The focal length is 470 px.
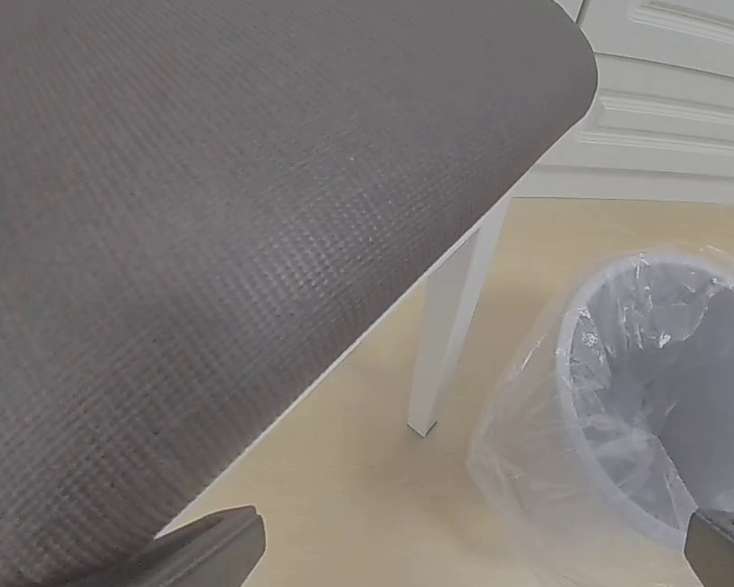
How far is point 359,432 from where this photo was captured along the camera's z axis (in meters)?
0.500

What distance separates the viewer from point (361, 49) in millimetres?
113

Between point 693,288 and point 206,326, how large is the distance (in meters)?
0.373

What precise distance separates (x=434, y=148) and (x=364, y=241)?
0.090 ft

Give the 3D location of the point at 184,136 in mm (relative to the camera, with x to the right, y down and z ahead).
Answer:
(-39, -32, 94)

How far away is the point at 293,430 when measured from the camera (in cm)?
50.5

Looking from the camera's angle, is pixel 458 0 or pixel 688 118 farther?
pixel 688 118

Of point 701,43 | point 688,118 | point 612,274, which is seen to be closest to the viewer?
point 612,274

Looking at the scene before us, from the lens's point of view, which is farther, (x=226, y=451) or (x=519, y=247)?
(x=519, y=247)

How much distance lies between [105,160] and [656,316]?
369mm

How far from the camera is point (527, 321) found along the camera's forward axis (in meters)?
0.567

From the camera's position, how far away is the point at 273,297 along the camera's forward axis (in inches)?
3.07

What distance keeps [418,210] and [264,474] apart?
457 millimetres

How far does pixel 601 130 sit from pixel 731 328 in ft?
1.142

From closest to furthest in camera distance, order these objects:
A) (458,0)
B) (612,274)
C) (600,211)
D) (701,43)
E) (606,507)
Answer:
(458,0) → (606,507) → (612,274) → (701,43) → (600,211)

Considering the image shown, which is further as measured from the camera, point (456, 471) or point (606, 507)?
point (456, 471)

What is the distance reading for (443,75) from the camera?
10.7 cm

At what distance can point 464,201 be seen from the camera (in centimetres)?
9.9

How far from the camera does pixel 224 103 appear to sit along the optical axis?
10.0 centimetres

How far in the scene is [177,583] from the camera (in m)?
0.071

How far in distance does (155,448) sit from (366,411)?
457 mm

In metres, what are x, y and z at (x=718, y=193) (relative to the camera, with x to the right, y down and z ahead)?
(0.594, -0.176, 0.646)

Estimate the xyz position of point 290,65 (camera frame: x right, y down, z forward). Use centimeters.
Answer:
(-2.0, -5.5, 10.9)
